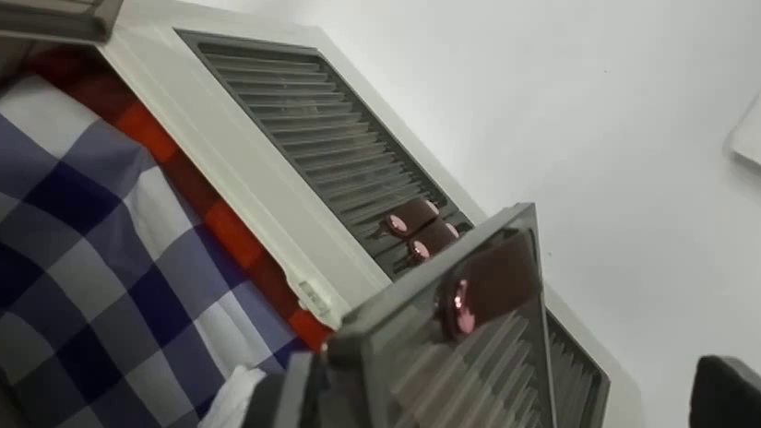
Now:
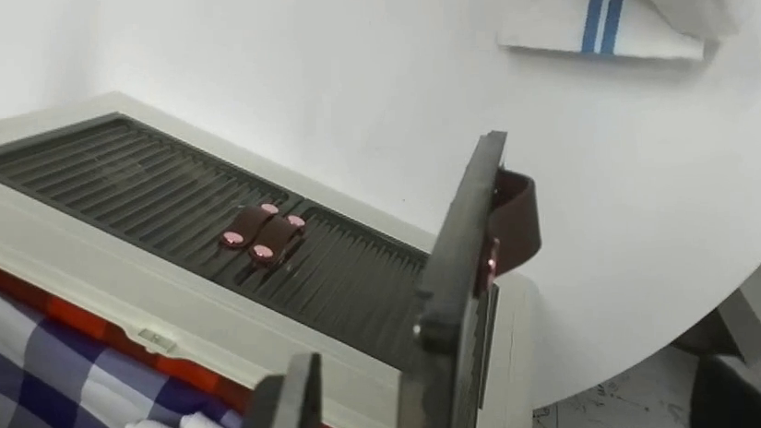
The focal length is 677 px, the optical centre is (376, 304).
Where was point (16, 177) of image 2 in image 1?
[222, 72]
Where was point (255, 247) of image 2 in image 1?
[415, 242]
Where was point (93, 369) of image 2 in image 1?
[227, 295]
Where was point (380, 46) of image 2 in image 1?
[603, 98]
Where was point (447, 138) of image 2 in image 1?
[625, 215]
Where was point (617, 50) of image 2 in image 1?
out of view
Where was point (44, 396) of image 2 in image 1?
[159, 297]
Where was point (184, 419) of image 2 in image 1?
hidden
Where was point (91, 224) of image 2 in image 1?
[279, 151]
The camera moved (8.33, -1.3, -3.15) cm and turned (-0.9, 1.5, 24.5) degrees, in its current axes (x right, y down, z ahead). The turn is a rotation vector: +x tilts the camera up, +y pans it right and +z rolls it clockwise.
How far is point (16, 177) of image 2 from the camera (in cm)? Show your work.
Match in image 1: (222, 72)
Lens distortion: small
Without the rotation = (222, 72) rotated by (0.9, -1.5, -24.5) degrees = (117, 148)
Disparity in x = 117 - 16 = 101 px
Pixels from centre = 117 - 376 = -259 px
Depth = (focal length * move right - pixels from centre * move ahead) / disparity = (677 * 8.33 - (-259) * (-3.15)) / 101 = (5639.41 - 815.85) / 101 = 4823.56 / 101 = 47.8 cm
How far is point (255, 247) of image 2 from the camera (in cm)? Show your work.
Match in image 1: (415, 242)
Lens distortion: small
Without the rotation = (415, 242) rotated by (0.9, -1.5, -24.5) degrees = (366, 225)
Disparity in x = 366 - 255 = 111 px
Pixels from centre = 366 - 376 = -10 px
Depth = (focal length * move right - pixels from centre * move ahead) / disparity = (677 * 8.33 - (-10) * (-3.15)) / 111 = (5639.41 - 31.5) / 111 = 5607.91 / 111 = 50.5 cm
